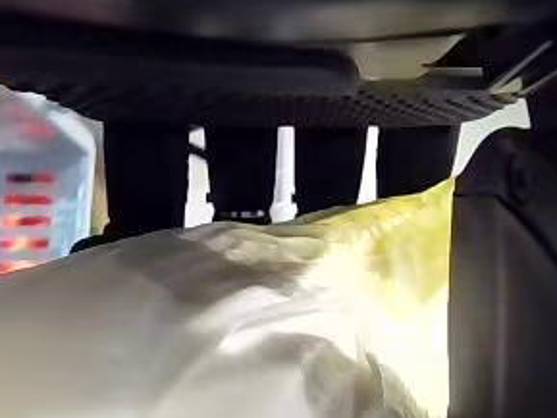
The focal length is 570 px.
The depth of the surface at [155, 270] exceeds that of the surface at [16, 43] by 31 millimetres.
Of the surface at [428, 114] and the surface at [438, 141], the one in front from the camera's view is the surface at [428, 114].
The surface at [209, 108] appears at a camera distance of 81 millimetres.
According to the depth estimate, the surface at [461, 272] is 74 millimetres from the camera.
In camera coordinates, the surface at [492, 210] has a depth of 65 millimetres.
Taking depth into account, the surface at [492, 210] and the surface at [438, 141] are 54 millimetres apart.
